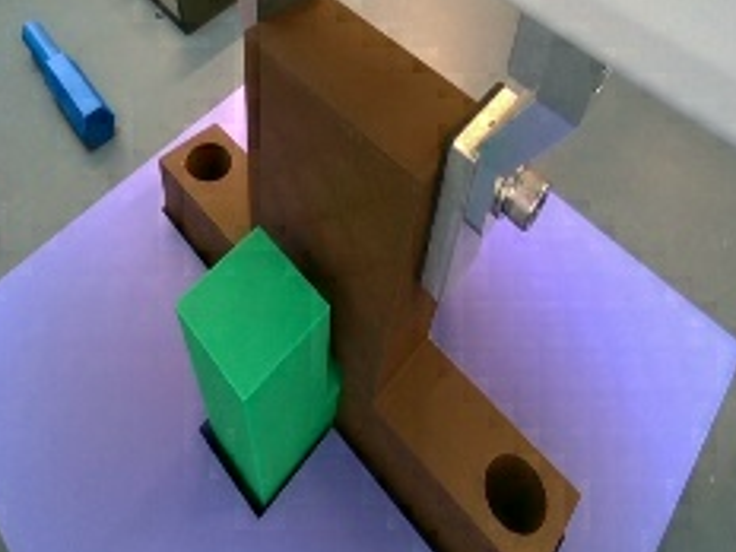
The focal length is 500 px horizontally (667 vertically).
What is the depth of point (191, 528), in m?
0.163
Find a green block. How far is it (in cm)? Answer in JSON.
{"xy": [255, 334], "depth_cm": 12.9}
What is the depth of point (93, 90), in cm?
30.9
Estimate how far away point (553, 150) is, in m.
0.313
